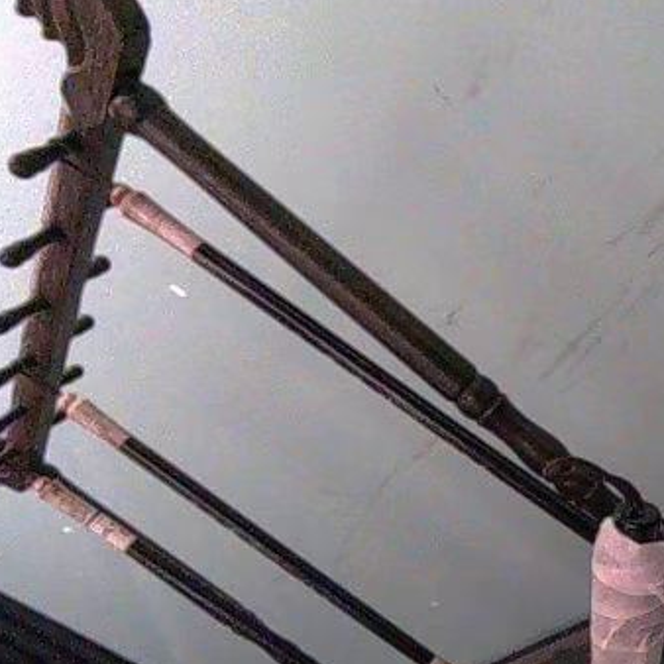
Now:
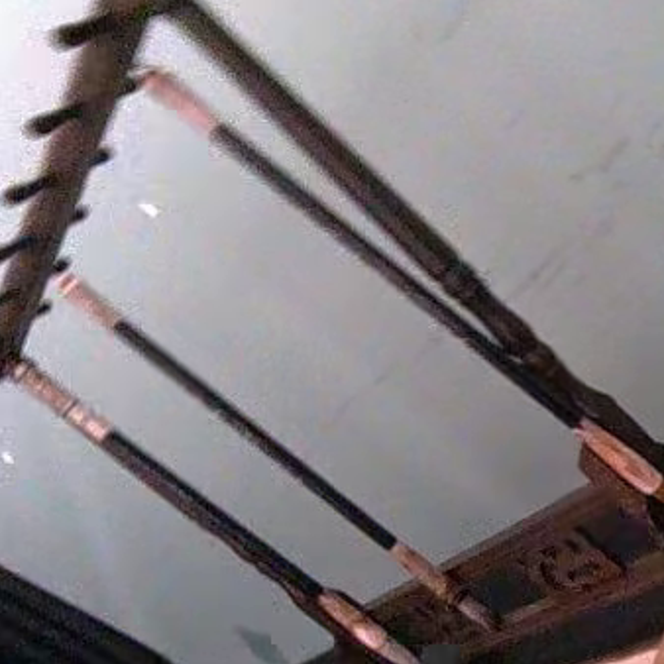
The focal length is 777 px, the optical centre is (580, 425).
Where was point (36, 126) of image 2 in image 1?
[9, 257]
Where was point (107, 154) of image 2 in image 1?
[100, 265]
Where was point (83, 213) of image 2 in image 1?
[89, 321]
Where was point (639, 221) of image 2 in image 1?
out of view
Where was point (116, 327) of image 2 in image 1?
[124, 444]
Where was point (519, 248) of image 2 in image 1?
[557, 317]
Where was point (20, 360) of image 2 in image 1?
[38, 474]
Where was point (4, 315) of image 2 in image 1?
[20, 428]
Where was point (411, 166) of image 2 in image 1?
[437, 236]
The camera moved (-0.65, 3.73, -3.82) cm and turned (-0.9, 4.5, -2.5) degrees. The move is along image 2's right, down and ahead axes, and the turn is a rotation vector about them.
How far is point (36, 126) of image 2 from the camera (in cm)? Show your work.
In image 1: (9, 257)
Lens distortion: too large to triangulate
Depth by eye ≈ 25.7 cm
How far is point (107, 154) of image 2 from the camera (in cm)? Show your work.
In image 1: (100, 265)
Lens distortion: too large to triangulate
Depth by eye ≈ 31.2 cm
